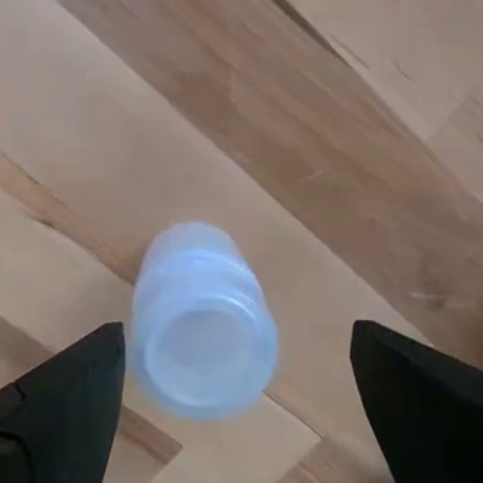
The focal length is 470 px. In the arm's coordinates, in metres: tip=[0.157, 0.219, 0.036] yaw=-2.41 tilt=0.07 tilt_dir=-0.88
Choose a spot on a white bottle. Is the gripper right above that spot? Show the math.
White bottle: pixel (202, 323)
Where the gripper would land: (246, 338)
Offset right in the picture ≈ -0.010 m
Offset up in the picture ≈ 0.009 m
Picture right, in the arm's axes = (cos(yaw), sin(yaw)) = (cos(-2.41), sin(-2.41)) = (-0.744, -0.668)
Picture up, in the arm's axes = (-sin(yaw), cos(yaw)) = (0.668, -0.744)
Move = offset right × picture right + offset up × picture up = -0.010 × (-0.744, -0.668) + 0.009 × (0.668, -0.744) = (0.013, 0.000) m
Goal = tip + move = (0.157, 0.219) + (0.013, 0.000) = (0.170, 0.219) m
Length of the move = √(0.013² + 0.000²) = 0.013 m
Lined up (within 0.02 m)? 0.013 < 0.02, so yes
